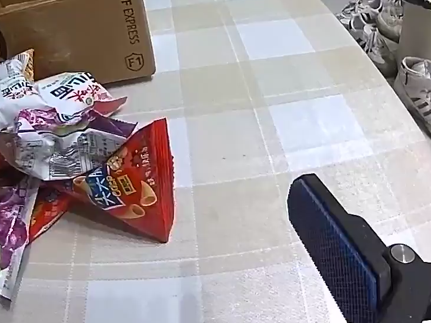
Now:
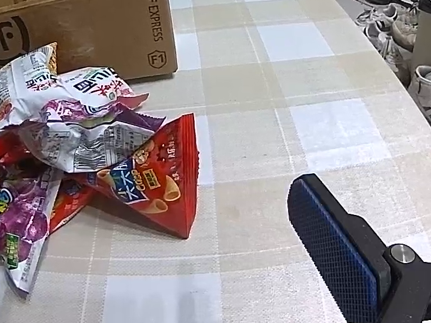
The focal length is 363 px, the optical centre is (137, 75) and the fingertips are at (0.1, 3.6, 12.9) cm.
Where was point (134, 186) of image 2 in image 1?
[110, 192]
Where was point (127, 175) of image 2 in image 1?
[102, 182]
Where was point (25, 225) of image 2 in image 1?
[5, 233]
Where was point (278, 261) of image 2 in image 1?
[258, 263]
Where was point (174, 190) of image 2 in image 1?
[150, 195]
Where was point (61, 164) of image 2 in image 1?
[36, 173]
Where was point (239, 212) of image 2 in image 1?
[218, 214]
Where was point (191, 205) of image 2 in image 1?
[168, 210]
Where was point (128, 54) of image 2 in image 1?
[105, 58]
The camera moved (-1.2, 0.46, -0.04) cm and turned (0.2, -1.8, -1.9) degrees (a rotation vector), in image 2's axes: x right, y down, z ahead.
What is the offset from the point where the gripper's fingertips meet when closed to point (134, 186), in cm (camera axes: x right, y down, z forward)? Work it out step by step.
In image 1: (110, 192)
Lens distortion: too large to triangulate
Depth by eye ~ 24.2 cm
Right of the camera ~ -0.2 cm
Down from the camera ~ 7.7 cm
Offset = (right, down, depth) - fingertips = (-0.2, 7.7, 24.2) - (0.1, 3.6, 12.9) = (-0.3, 4.1, 11.3) cm
Between the fingers? no
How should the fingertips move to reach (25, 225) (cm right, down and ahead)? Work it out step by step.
In image 1: (5, 233)
Lens distortion: too large to triangulate
Depth by eye ~ 23.2 cm
Right of the camera ~ -7.9 cm
Down from the camera ~ 10.6 cm
Offset = (right, down, depth) - fingertips = (-7.9, 10.6, 23.2) - (0.1, 3.6, 12.9) = (-8.0, 7.0, 10.3) cm
Between the fingers? no
